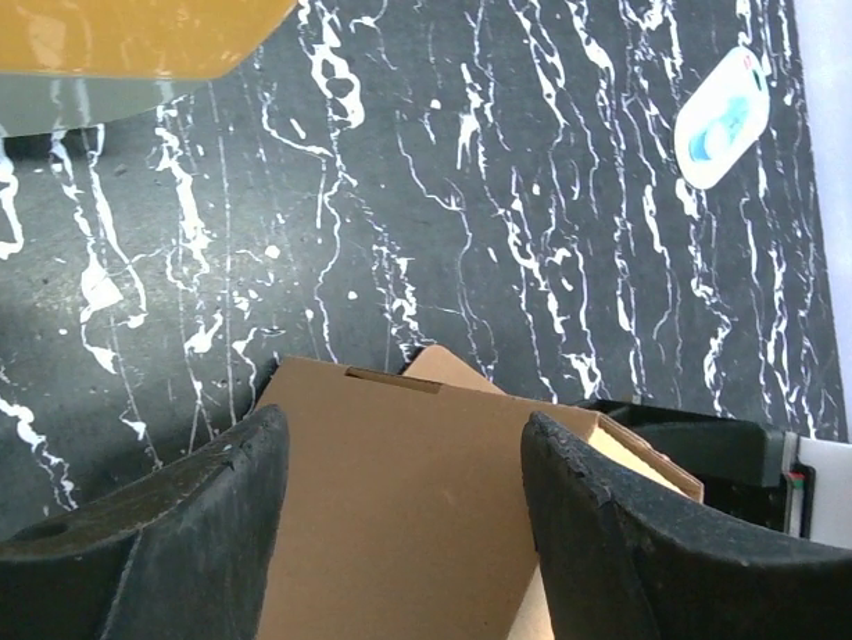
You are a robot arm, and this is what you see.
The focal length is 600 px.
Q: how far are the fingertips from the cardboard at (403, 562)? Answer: My estimate: 1.9 inches.
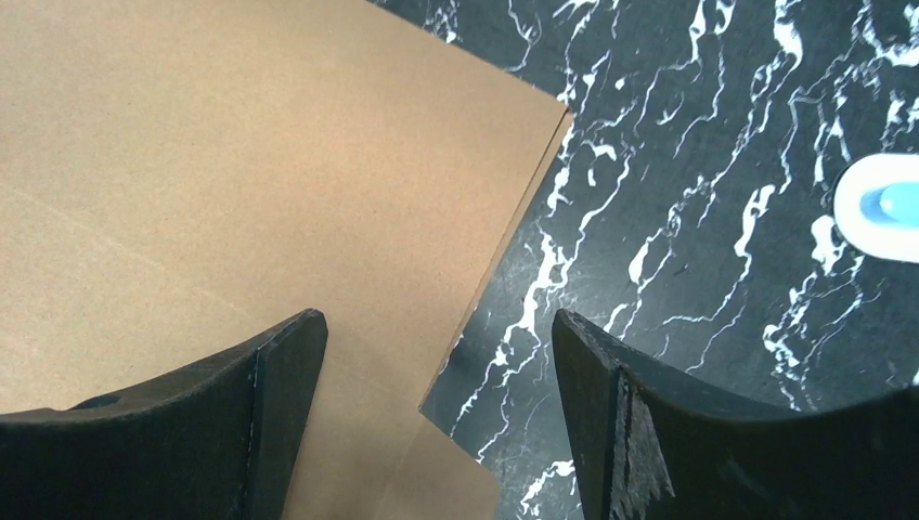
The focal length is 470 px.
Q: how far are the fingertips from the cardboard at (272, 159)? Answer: My estimate: 3.3 inches.
